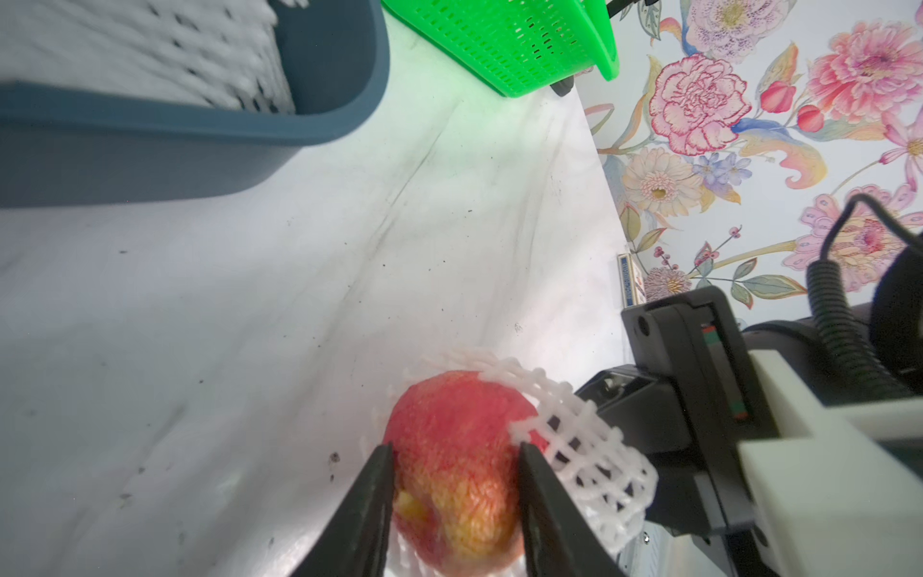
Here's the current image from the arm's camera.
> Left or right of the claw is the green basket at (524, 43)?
right
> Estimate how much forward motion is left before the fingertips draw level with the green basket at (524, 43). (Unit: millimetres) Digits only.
230
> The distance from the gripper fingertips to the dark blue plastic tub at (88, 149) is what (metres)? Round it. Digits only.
0.11
